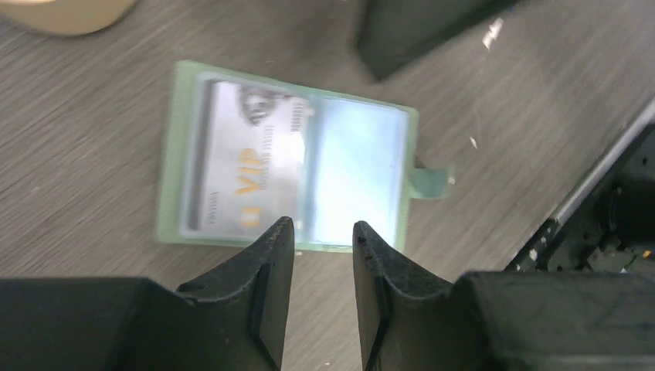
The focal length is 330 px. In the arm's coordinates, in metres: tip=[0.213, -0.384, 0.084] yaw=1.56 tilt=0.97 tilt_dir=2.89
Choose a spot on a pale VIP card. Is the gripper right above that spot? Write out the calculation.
Pale VIP card: at (258, 116)
Where the gripper would land: (288, 221)
Gap right in the image ~ -0.022 m
Gap up in the image ~ 0.062 m
Image right, in the arm's axes = (cos(yaw), sin(yaw)) = (cos(1.56), sin(1.56)) = (0.011, 1.000)
Image up, in the arm's axes = (-sin(yaw), cos(yaw)) = (-1.000, 0.011)
Move = gap right * image right + gap up * image up = -0.022 * (0.011, 1.000) + 0.062 * (-1.000, 0.011) = (-0.062, -0.021) m
New position = tip + move = (0.213, -0.384) + (-0.062, -0.021) = (0.151, -0.405) m
Length of the move = sqrt((-0.062)**2 + (-0.021)**2) = 0.065 m
Lined up (within 0.02 m)? 0.065 >= 0.02, so no
